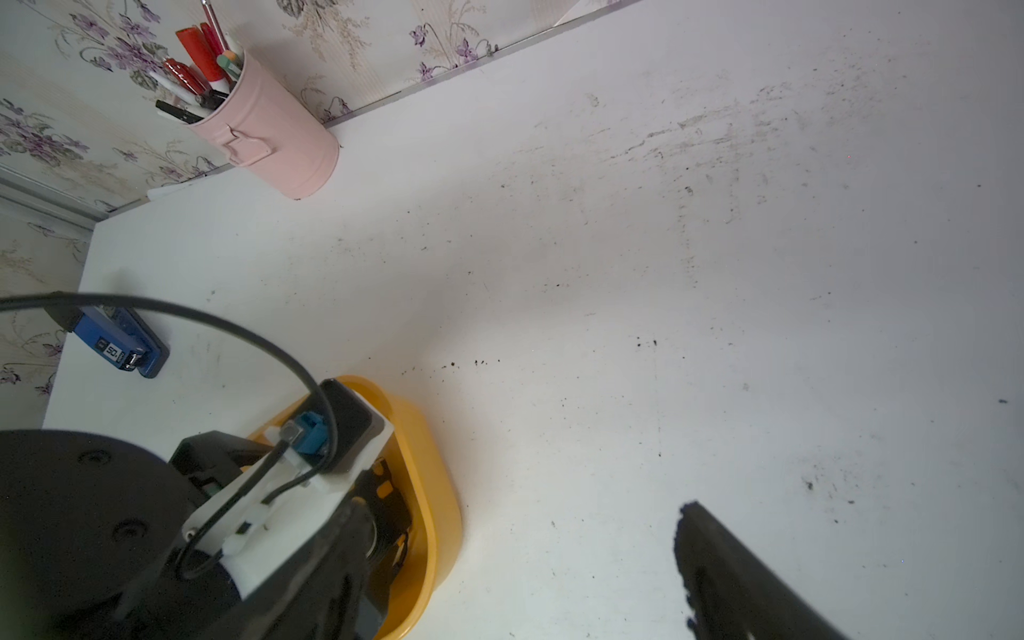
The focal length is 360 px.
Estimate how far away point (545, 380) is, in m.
0.29
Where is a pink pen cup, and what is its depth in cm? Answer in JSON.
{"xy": [268, 136], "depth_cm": 36.5}
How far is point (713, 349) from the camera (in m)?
0.26
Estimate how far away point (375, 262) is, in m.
0.38
